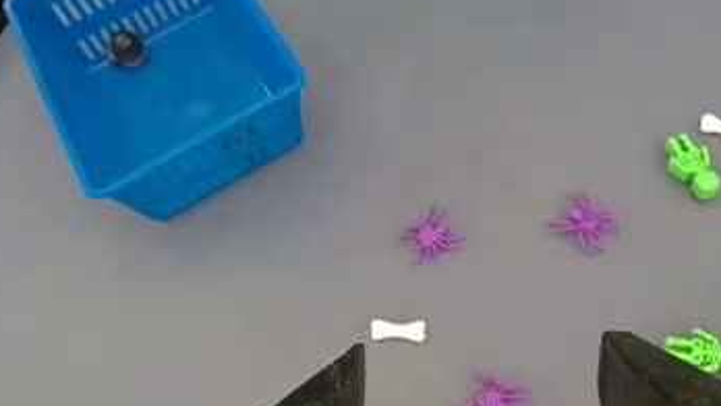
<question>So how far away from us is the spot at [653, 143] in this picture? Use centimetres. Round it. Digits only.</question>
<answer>33</answer>
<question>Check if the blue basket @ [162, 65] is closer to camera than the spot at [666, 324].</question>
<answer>No.</answer>
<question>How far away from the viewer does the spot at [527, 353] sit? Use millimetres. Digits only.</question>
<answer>292</answer>
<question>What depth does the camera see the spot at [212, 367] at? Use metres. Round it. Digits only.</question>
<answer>0.32</answer>
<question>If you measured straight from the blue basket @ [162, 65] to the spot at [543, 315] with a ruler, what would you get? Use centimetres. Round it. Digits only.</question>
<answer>27</answer>
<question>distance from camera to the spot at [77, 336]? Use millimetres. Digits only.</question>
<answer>336</answer>
